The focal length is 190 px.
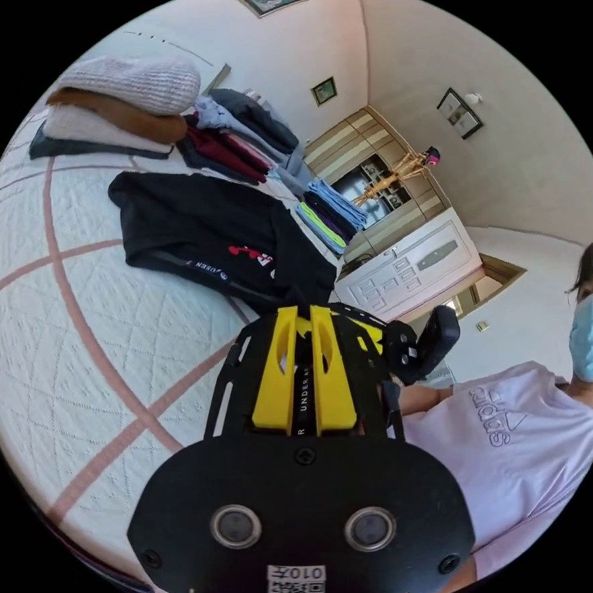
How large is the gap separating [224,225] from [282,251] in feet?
0.687

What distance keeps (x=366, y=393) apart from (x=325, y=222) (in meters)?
1.288

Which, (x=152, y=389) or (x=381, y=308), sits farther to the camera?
(x=381, y=308)

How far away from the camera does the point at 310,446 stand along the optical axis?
4.6 cm

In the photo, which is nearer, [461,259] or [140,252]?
[140,252]

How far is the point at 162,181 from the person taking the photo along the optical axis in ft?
1.003

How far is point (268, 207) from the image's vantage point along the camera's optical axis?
2.374 ft

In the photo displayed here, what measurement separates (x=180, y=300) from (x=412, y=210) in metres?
4.744

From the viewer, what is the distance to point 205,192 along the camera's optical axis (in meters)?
0.421

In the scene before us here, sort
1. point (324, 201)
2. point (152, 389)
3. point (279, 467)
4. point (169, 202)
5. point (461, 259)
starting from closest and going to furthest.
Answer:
point (279, 467) < point (152, 389) < point (169, 202) < point (324, 201) < point (461, 259)

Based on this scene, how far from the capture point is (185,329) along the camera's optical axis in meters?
0.238

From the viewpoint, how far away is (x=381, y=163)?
11.537 ft

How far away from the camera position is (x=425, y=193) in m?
3.315

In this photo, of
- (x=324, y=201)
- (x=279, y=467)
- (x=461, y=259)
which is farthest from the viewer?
(x=461, y=259)

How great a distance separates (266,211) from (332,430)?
2.470 feet

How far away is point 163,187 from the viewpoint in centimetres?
30.2

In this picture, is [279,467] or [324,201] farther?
[324,201]

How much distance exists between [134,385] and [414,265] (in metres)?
3.189

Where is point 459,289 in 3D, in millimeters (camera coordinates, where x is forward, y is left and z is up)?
(2286, -2523, 159)

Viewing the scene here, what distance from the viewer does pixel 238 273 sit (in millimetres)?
392

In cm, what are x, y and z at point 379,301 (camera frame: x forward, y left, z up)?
(293.2, -136.7, -7.2)

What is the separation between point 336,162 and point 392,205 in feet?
5.381

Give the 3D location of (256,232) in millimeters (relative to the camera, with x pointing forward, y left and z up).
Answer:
(525, 115, 187)
